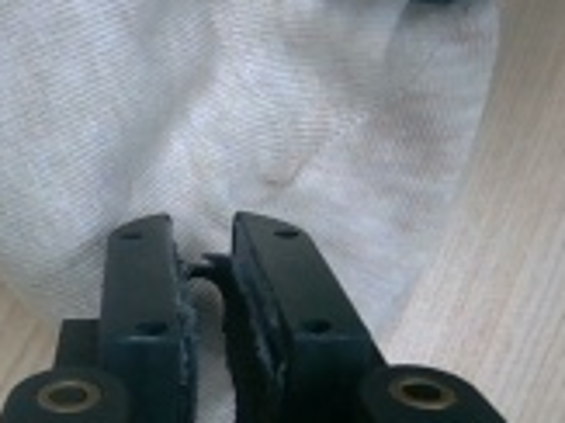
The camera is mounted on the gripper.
1. Give me the range from the camera to the cloth at column 195, row 67. Give it in m. No need to be exact. Leave out the unit.
0.11
2. Give me the range from the camera to the point at column 310, row 188. Give it in m. No need to be exact. Leave out the unit.
0.13
3. Give me the range from the camera to the point at column 313, row 324. Give it in m. No need to be exact. Leave out the unit.
0.08
4. Give me the range from the camera to the point at column 147, row 296. Give it in m. No need to be exact. Leave out the unit.
0.08
5. Give me the range from the camera to the point at column 500, row 400. Give it in m. No need to be exact. Leave out the unit.
0.15
6. Give me the range from the camera to the point at column 376, row 275. Give it in m. No need to be exact. Leave out the unit.
0.13
